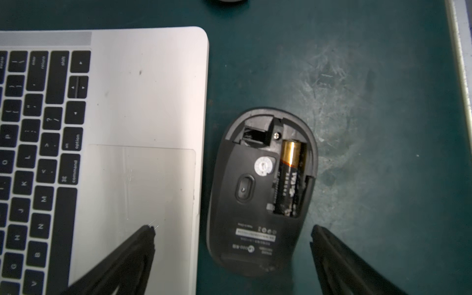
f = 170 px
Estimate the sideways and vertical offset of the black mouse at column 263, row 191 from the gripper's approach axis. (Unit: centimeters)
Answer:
To line the gripper up with the black mouse at column 263, row 191 in its own frame, it should move 1.7 centimeters right and 2.4 centimeters up.
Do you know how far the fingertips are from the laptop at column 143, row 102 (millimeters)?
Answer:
The laptop at column 143, row 102 sits 108 millimeters from the gripper's fingertips.
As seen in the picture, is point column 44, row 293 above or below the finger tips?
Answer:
Point column 44, row 293 appears below the finger tips in the picture.
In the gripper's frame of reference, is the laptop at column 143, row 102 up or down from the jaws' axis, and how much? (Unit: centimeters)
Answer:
For the arm to point straight at the laptop at column 143, row 102, its up/down shift in the gripper frame is 5.7 centimeters up.
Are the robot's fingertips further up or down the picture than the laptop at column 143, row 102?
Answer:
In the picture, the robot's fingertips appear further down.
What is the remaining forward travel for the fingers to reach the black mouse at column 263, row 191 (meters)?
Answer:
The fingertips would come level with the black mouse at column 263, row 191 after a forward move of 0.008 meters.
